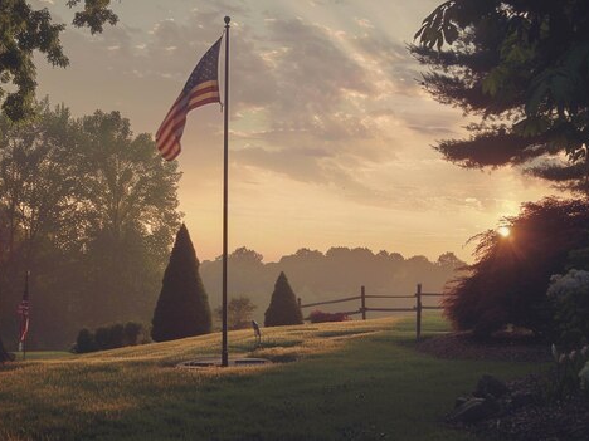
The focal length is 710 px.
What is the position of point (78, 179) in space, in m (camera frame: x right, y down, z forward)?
(-17.09, -3.29, 57.20)

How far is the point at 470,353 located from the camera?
666 inches

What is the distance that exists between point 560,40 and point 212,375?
9.09 m

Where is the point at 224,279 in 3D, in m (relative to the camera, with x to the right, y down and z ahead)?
(-1.52, 1.29, 15.67)

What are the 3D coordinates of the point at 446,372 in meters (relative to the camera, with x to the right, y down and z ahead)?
(3.03, 3.04, 14.17)

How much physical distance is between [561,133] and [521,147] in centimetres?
2321

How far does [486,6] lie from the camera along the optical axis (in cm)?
766

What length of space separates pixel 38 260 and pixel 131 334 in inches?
1041

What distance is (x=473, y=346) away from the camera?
17.6m

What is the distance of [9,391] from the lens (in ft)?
43.2

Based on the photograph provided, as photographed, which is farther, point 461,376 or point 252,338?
point 252,338

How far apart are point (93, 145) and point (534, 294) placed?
47.4m

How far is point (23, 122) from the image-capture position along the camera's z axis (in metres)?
23.6

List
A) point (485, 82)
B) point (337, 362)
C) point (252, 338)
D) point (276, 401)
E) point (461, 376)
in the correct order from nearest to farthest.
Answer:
point (485, 82) < point (276, 401) < point (461, 376) < point (337, 362) < point (252, 338)

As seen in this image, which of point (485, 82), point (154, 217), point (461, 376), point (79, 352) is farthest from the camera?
point (154, 217)

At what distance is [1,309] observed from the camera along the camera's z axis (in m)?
51.2

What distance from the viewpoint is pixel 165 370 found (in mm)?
14970

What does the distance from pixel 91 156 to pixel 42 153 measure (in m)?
3.66

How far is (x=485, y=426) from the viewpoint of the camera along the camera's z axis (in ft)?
30.8

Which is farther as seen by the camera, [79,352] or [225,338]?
[79,352]

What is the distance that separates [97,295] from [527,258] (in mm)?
45914

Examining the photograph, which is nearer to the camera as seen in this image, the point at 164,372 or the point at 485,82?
the point at 485,82

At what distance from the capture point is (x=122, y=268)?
56052mm
